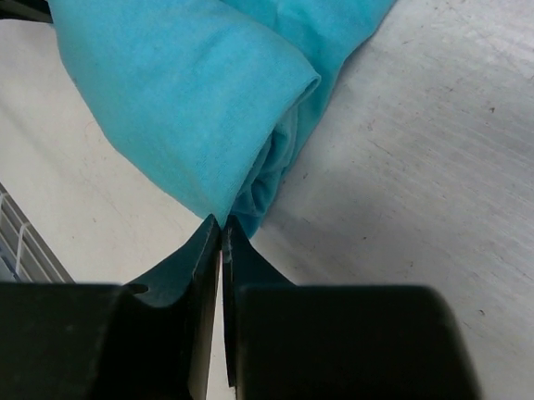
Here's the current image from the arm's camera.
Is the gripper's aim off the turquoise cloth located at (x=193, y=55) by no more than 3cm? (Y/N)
N

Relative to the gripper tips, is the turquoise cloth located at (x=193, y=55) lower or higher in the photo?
higher

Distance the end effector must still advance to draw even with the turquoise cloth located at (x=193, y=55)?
roughly 3.8cm

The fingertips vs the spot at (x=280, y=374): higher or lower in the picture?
higher

